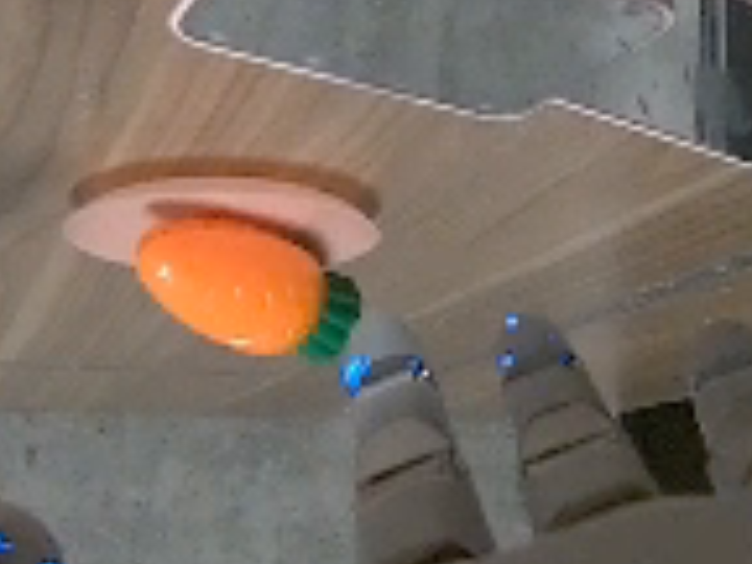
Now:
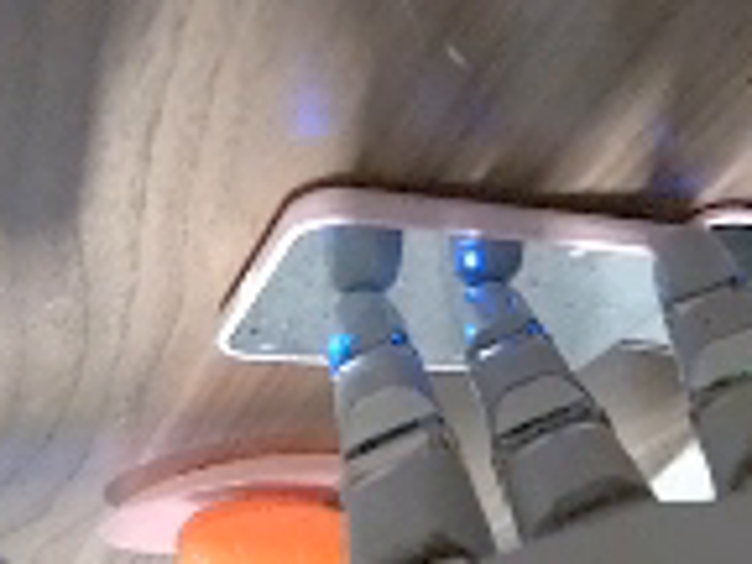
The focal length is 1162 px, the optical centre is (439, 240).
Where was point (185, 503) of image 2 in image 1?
[147, 213]
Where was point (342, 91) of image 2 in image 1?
out of view
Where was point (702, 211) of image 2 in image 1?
out of view
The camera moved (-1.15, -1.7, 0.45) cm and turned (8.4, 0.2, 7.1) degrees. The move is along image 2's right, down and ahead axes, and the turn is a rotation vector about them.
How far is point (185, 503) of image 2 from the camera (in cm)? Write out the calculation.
Match in image 1: (147, 213)
Lens distortion: small, but non-square pixels can throw off triangulation
Estimated depth ≈ 34.5 cm
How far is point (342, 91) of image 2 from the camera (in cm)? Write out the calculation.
Match in image 1: out of view, so can't triangulate
Estimated depth ≈ 16.5 cm
